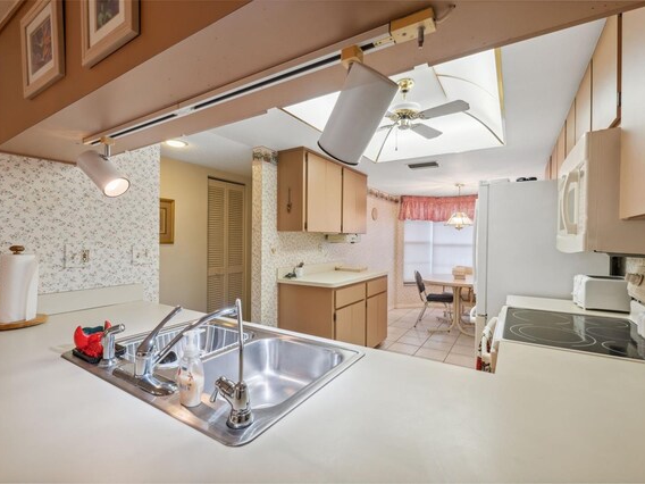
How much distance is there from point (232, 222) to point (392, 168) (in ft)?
7.39

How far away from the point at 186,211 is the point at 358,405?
11.1ft

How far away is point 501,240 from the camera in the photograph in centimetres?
223

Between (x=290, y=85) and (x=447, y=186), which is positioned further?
(x=447, y=186)

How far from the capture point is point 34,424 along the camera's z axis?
70cm

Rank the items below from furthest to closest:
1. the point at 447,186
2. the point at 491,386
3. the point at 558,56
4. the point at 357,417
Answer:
the point at 447,186 > the point at 558,56 > the point at 491,386 > the point at 357,417

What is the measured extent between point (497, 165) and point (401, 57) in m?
3.38

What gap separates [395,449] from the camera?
23.3 inches

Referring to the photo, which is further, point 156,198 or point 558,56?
point 156,198

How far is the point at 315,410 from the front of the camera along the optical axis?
0.73m

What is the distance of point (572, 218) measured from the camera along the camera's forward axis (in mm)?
1382

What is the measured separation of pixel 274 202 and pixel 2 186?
195cm

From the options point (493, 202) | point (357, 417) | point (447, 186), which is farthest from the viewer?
point (447, 186)

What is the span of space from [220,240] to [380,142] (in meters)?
2.36

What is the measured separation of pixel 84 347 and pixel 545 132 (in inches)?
126

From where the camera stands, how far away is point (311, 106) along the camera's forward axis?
2.32m

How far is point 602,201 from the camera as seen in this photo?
3.44 ft

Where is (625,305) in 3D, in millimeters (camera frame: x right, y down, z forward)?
(1695, 353, 1615)

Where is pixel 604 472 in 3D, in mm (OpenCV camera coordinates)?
(512, 417, 525)

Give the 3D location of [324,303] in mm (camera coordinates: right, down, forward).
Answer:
(23, 599, 2908)

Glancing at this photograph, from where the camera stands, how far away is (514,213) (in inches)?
86.5

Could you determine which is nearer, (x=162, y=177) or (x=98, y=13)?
(x=98, y=13)

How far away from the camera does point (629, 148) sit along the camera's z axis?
36.3 inches
